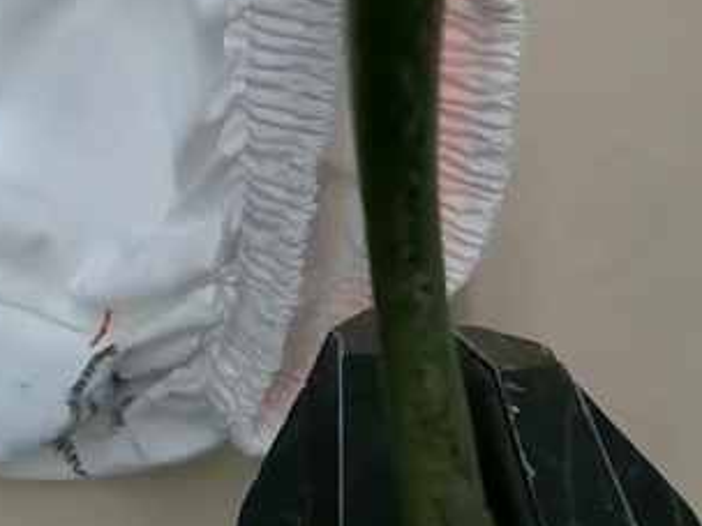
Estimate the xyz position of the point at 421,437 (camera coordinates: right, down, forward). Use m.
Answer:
(0.005, 0.012, 0.065)

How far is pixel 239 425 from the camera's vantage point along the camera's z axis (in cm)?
14.6

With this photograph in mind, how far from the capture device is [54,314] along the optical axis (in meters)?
0.164

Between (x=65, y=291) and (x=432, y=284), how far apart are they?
0.112 meters

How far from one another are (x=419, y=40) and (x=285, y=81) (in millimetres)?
68

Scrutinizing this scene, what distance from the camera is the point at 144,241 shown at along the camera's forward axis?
16.3 centimetres

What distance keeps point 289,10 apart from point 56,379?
0.268 feet

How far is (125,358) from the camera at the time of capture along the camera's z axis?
160 millimetres

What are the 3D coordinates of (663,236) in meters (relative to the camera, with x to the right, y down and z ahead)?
(0.078, -0.007, 0.226)

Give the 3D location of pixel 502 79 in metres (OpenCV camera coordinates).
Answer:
(0.025, -0.030, 0.148)

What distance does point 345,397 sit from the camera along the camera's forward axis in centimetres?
7.0

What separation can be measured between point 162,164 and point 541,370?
11.1 cm

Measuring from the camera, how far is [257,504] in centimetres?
6.5

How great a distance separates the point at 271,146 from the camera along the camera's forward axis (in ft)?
0.424

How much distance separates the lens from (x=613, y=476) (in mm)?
65

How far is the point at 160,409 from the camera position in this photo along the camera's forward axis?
0.177 metres

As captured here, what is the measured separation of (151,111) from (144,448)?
0.065 meters
